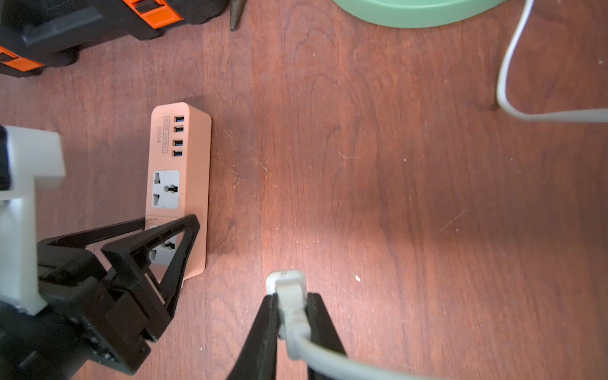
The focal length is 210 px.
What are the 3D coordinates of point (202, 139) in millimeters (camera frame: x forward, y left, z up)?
(218, 96, 46)

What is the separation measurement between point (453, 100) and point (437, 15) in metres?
0.065

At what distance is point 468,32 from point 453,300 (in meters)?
0.205

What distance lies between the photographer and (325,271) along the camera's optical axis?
0.193 metres

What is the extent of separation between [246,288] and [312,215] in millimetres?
96

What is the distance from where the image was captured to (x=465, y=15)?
172 millimetres

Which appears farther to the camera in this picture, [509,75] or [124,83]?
[124,83]

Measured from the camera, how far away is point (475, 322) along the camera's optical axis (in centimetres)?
16.2

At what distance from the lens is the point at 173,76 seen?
0.258 m

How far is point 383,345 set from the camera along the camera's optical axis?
0.177m

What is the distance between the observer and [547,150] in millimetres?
159

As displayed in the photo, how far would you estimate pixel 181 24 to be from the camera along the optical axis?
0.838 feet

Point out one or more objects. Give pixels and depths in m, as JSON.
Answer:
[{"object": "salmon power strip", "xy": [184, 148], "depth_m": 0.203}]

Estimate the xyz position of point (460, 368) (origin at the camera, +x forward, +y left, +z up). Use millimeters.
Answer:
(163, -127, -129)

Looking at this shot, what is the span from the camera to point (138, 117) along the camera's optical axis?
0.267m

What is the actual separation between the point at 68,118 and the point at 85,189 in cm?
10.3

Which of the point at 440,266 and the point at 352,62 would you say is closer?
the point at 440,266

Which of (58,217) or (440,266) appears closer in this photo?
(440,266)
